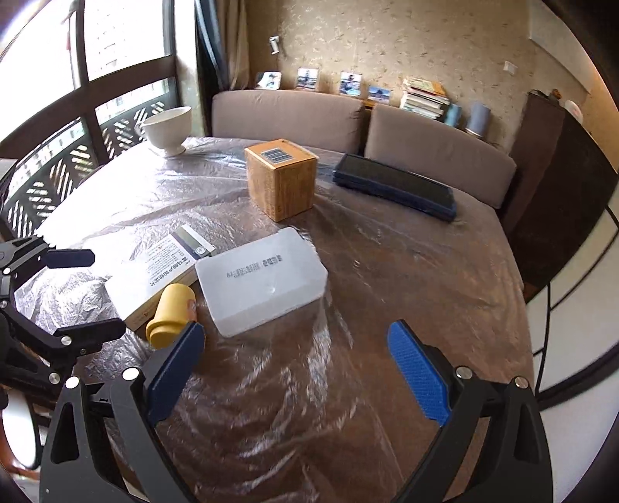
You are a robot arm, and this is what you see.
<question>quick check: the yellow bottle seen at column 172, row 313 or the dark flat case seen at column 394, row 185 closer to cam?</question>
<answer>yellow bottle</answer>
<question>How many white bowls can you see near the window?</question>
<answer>There is one white bowl near the window.</answer>
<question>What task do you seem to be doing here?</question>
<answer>I seem to be picking up or sorting small objects on a table.</answer>
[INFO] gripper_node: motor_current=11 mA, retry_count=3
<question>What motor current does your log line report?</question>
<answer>11 mA</answer>
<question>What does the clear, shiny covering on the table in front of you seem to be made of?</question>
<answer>Thin plastic film</answer>
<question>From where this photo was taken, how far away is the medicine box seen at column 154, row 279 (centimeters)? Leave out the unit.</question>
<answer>15.4</answer>
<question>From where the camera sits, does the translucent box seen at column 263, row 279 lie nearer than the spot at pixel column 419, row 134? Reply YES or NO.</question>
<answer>YES.</answer>
